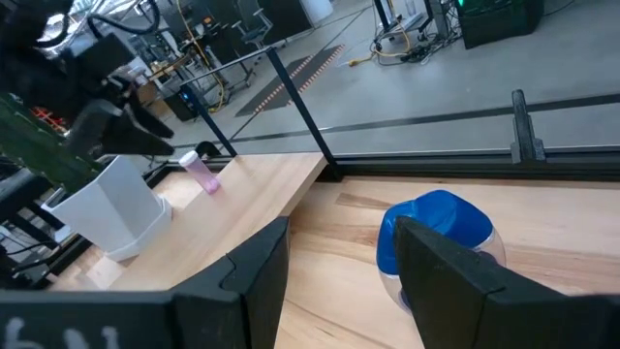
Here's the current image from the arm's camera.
(1) Suppose the blue bottle at 440,209 is dragged straight away from the small pink bottle at 190,161. Which way does it move in the camera's view, right or left?
Solution: right
(2) Which side edge of the image is the blue bottle at 440,209 not close to, left or right?
Solution: left
(3) Using a heat-style depth colormap where near is light and far is dark, would the blue bottle at 440,209 or the small pink bottle at 190,161 be the lighter patch? Answer the blue bottle at 440,209 or the small pink bottle at 190,161.
Solution: the blue bottle
(4) Relative to the small pink bottle at 190,161, does the blue bottle at 440,209 belong to the foreground or the background of the shot?
Solution: the foreground
